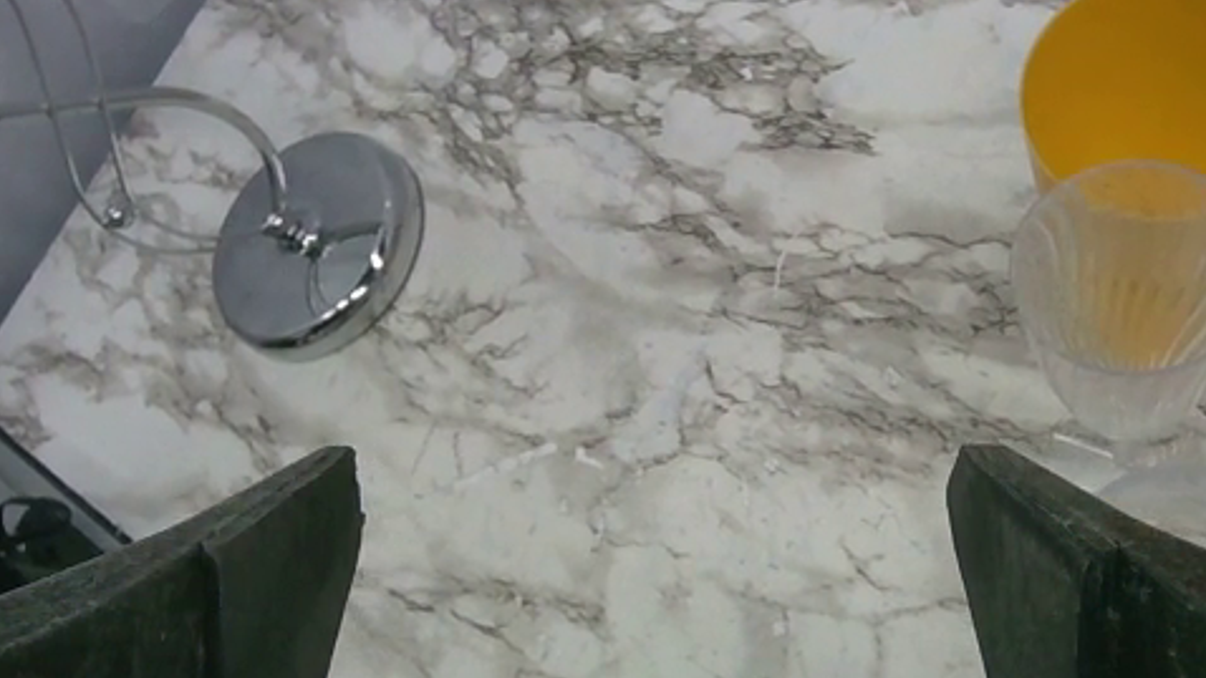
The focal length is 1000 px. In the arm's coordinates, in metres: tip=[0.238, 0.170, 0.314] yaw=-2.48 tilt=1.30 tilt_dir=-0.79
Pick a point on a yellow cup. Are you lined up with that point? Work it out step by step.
Yellow cup: pixel (1192, 64)
Spot straight below the gripper: (948, 641)
Error right in the picture ≈ 0.111 m
Error up in the picture ≈ 0.153 m
Picture right, in the arm's axes = (cos(yaw), sin(yaw)) = (cos(-2.48), sin(-2.48)) = (-0.789, -0.614)
Picture up, in the arm's axes = (-sin(yaw), cos(yaw)) = (0.614, -0.789)
Move = error right · picture right + error up · picture up = 0.111 · (-0.789, -0.614) + 0.153 · (0.614, -0.789) = (0.006, -0.189) m
Goal = tip + move = (0.238, 0.170) + (0.006, -0.189) = (0.244, -0.019) m
Distance to move = √(0.006² + (-0.189)²) = 0.189 m
Lined up (within 0.02 m)? 0.189 ≥ 0.02, so no
